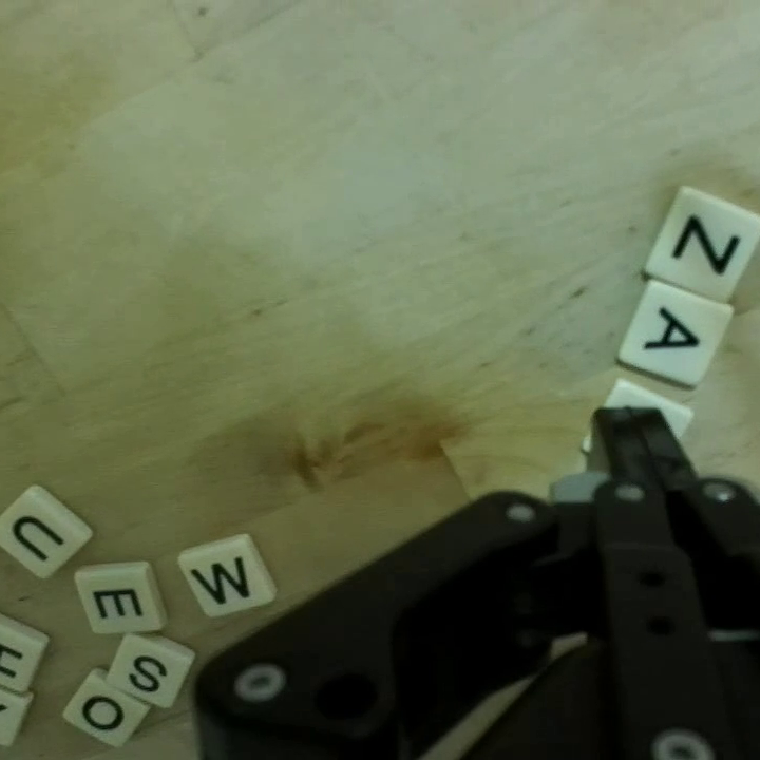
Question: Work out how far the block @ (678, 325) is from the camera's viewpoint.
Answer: Looks like 16.3 cm.

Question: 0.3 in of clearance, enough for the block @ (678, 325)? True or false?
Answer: False.

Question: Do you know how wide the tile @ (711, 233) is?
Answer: Roughly 1.9 cm.

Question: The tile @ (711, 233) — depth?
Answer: Roughly 15.6 cm from the viewpoint.

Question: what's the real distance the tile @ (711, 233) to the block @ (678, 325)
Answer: Approximately 2.0 cm.

